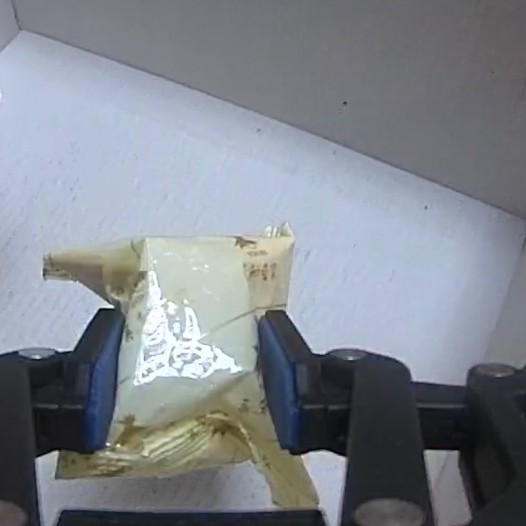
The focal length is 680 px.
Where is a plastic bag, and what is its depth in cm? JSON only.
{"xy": [189, 406], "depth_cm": 12.7}
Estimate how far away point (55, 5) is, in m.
0.321
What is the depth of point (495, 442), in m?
0.071
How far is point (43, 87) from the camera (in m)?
0.324
